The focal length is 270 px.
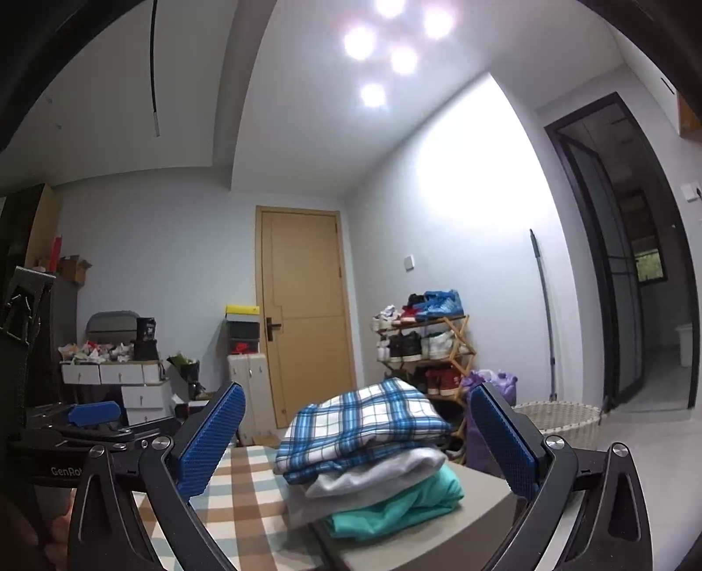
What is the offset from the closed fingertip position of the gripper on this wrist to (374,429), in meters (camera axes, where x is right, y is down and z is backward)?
(0.020, 0.150, -0.256)

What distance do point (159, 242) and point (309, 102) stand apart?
1611 mm

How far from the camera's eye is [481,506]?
1.246ft

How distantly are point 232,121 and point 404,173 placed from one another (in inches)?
60.47

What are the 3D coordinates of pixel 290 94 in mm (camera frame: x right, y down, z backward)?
(-481, -1439, -1425)

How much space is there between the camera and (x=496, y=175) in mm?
1439

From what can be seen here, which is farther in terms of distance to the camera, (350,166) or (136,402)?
(350,166)

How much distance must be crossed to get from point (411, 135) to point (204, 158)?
188.0cm

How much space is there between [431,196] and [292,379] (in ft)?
5.992

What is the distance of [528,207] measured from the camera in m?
1.300

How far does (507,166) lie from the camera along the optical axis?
4.464ft

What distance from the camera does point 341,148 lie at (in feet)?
6.908

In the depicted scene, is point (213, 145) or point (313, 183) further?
point (313, 183)

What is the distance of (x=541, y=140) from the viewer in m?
1.296

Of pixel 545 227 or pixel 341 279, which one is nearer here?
pixel 545 227

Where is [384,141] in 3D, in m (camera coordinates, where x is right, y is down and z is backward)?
(0.203, -1.435, -2.102)

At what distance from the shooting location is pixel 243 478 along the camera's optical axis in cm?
59.3

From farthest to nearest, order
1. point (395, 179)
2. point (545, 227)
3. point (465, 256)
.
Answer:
point (395, 179) → point (465, 256) → point (545, 227)

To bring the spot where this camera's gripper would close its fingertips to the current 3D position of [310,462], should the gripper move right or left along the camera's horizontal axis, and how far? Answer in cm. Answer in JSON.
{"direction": "left", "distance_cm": 7.7}

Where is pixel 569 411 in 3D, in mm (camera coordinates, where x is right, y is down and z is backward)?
(1025, 522, -984)

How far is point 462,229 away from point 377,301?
3.327 ft

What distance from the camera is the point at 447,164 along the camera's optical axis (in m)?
1.743

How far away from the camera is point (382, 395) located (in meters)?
0.506

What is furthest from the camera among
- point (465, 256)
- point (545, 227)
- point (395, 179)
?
point (395, 179)

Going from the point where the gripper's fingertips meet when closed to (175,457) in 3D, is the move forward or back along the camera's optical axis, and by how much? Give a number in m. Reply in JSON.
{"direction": "back", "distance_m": 0.064}

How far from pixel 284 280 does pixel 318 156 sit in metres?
1.139

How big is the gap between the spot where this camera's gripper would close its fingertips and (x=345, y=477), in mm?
307
